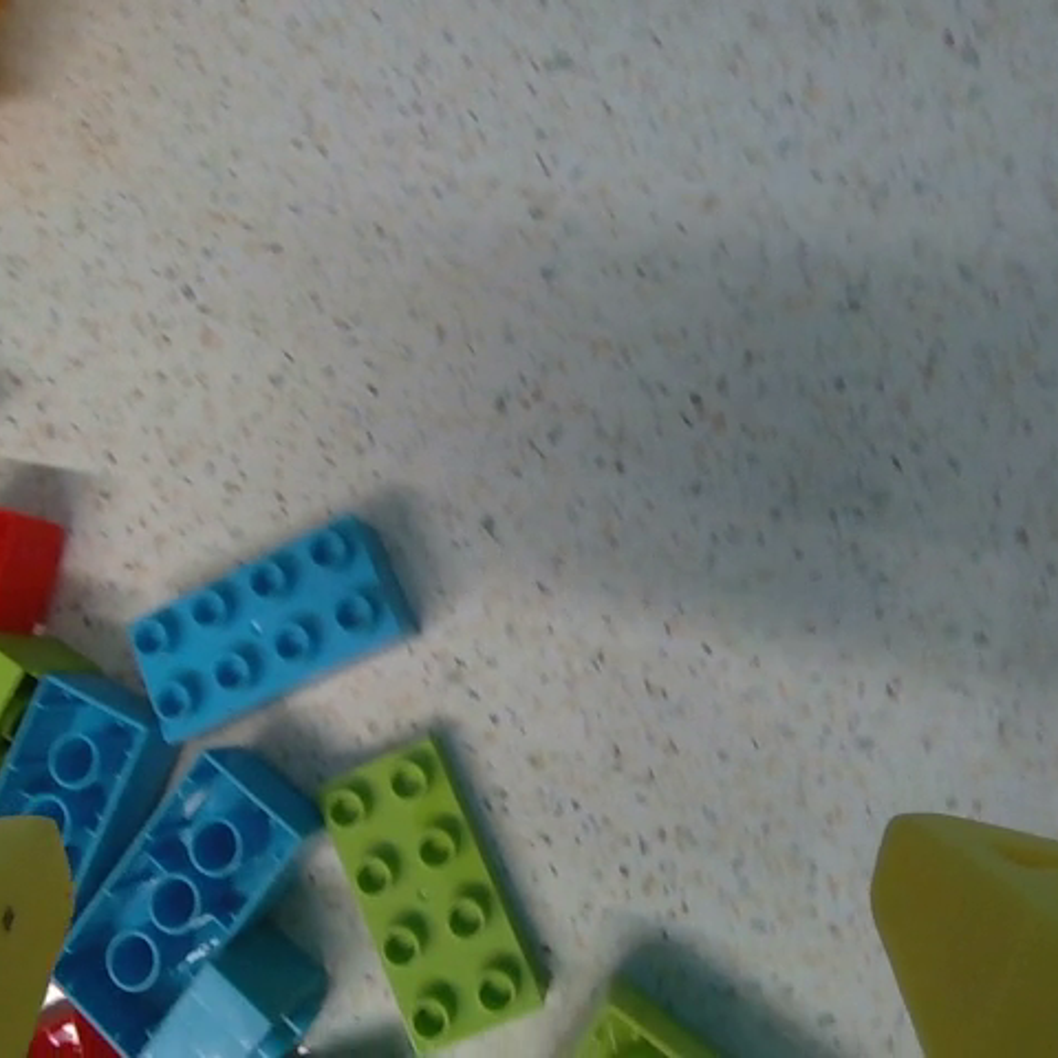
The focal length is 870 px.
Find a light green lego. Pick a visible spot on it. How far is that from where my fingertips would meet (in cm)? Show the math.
Where the fingertips would meet: pixel (467, 858), depth ~ 9.3 cm
Light green lego: pixel (459, 964), depth ~ 19.0 cm
Ahead = object depth - fingertip depth = 19.0 - 9.3 = 9.7 cm
Right of the fingertips ~ 0.0 cm
Down from the fingertips ~ 6.0 cm
Distance = sqrt(ahead**2 + right**2 + down**2) = sqrt(9.7**2 + 0.0**2 + 6.0**2) = 11.4 cm
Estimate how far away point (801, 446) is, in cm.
20.3
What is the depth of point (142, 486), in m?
0.238
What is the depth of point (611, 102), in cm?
22.8
